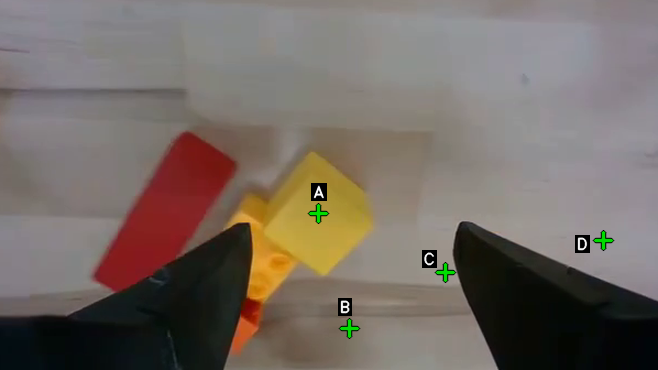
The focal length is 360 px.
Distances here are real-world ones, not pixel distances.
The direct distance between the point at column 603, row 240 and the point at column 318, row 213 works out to 0.143 m.
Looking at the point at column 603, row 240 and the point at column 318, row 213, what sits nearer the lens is the point at column 318, row 213.
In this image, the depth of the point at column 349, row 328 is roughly 0.185 m.
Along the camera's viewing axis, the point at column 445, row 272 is 0.174 m out.
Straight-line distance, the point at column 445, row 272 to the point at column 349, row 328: 0.057 m.
